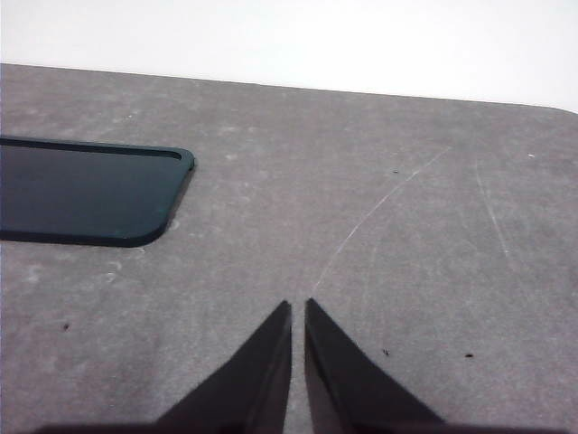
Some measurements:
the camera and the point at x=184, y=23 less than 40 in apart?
yes
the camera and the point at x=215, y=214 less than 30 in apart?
yes
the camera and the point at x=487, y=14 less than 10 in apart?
no
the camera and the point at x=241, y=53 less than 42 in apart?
yes
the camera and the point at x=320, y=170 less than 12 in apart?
no
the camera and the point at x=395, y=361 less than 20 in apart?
yes
